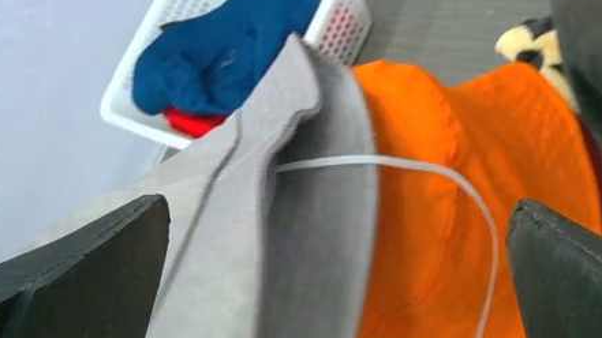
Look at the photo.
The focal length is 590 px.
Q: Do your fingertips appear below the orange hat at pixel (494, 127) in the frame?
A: yes
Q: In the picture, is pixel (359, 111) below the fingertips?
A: no
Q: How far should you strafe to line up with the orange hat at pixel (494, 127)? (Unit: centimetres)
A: right: 8.2 centimetres
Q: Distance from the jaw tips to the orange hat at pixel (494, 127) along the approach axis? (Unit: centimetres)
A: approximately 12.2 centimetres
